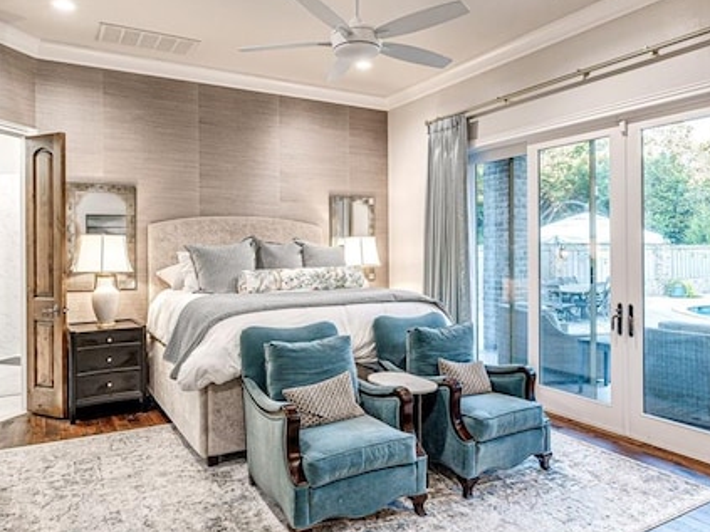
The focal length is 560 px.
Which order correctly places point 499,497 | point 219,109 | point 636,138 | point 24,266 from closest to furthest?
1. point 499,497
2. point 636,138
3. point 24,266
4. point 219,109

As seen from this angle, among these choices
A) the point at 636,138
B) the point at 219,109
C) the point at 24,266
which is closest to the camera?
the point at 636,138

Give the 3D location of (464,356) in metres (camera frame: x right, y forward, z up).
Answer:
(0.72, 3.76, -0.60)

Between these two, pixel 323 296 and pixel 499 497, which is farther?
pixel 323 296

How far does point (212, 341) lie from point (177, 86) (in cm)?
304

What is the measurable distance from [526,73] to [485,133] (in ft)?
2.11

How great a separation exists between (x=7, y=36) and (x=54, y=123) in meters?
0.75

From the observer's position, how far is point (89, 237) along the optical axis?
479cm

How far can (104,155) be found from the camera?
5106 millimetres

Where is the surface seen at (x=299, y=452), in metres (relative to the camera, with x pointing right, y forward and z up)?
(-0.26, 2.65, -0.87)

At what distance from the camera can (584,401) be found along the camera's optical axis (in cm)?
448

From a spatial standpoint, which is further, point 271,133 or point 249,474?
point 271,133

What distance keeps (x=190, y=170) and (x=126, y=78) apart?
3.27 ft

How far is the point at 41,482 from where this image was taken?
11.0 feet

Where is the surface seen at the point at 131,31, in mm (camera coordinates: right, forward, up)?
(-1806, 4527, 1901)

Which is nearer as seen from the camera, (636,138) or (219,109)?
(636,138)

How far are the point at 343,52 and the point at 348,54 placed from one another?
0.03 metres

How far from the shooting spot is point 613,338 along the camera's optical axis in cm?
421

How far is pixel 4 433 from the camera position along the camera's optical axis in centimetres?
424

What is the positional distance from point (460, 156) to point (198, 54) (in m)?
2.58

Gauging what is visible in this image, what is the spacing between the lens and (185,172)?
5473 mm

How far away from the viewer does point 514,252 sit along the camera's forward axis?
5152 millimetres

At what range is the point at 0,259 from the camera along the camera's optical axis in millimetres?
7294
